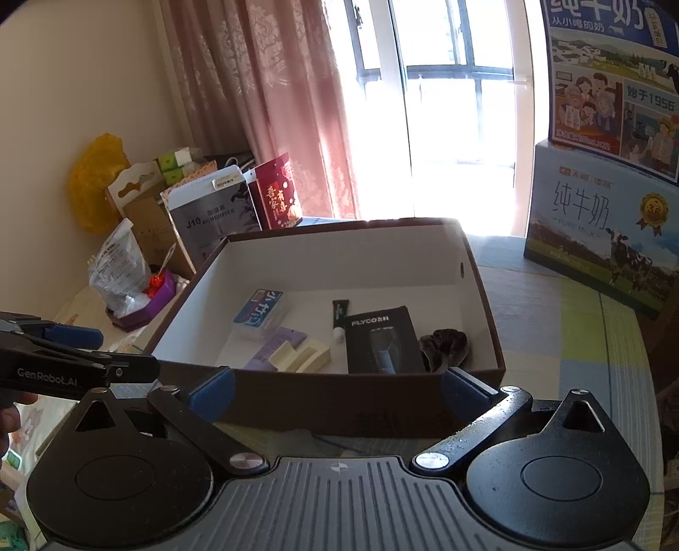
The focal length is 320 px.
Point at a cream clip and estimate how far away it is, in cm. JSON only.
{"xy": [304, 356], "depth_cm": 37.6}
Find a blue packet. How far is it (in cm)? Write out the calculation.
Location: (259, 314)
Opposite edges: (244, 338), (280, 291)
Span in pixels = sqrt((280 - 244)^2 + (338 - 291)^2) = 59 px
Real span ≈ 8.7 cm
Distance from the camera = focal length * real span / span in pixels = 320 * 8.7 / 59 = 47.2 cm
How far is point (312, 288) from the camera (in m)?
0.503
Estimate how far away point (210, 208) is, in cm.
46.2
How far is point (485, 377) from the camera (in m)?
0.211
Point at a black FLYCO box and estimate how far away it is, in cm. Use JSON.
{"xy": [380, 339], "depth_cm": 34.8}
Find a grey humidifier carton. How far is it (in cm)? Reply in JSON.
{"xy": [212, 216], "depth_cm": 47.1}
